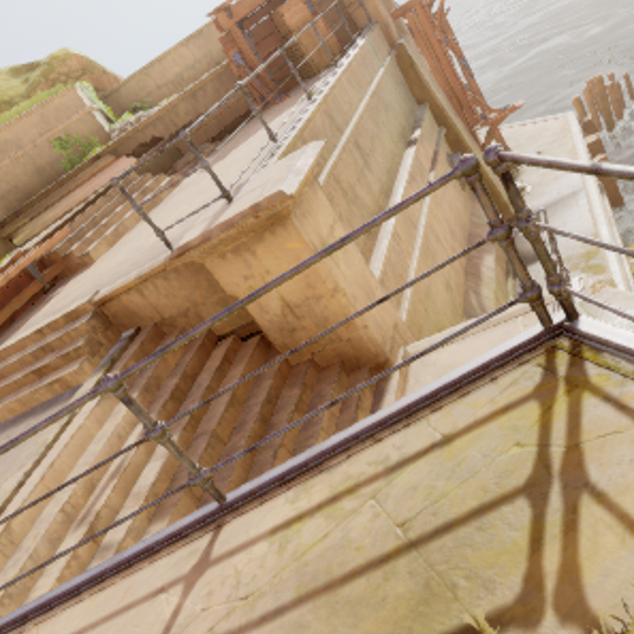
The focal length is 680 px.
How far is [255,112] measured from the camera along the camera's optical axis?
919 centimetres

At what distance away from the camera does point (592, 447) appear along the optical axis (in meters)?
2.63

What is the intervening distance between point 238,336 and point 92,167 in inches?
312

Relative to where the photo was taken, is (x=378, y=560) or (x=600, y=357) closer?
(x=378, y=560)

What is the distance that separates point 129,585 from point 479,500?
7.12ft

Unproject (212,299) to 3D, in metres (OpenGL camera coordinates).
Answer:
(-1.22, 0.16, -8.38)

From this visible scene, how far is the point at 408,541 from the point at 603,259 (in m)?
12.8

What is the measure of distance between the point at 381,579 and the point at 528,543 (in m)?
0.65

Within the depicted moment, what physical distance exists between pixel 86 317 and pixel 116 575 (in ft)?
17.0

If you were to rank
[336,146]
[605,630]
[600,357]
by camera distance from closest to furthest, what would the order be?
1. [605,630]
2. [600,357]
3. [336,146]

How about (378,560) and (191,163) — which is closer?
(378,560)

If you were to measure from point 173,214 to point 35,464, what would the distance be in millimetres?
5072

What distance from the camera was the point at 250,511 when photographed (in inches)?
146

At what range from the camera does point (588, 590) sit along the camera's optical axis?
2116 millimetres

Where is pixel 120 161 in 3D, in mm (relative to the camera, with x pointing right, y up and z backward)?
(-3908, 3059, -14663)

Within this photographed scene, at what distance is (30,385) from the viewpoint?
342 inches

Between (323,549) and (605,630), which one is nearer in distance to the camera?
(605,630)

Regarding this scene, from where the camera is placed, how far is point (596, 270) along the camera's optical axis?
13963 mm

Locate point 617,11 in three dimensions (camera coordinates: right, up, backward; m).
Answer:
(17.21, 17.05, -39.50)

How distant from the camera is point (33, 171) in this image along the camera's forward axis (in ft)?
49.8

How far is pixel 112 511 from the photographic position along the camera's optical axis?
621 centimetres

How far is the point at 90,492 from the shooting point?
255 inches

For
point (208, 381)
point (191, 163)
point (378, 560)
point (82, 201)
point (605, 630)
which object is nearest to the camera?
point (605, 630)
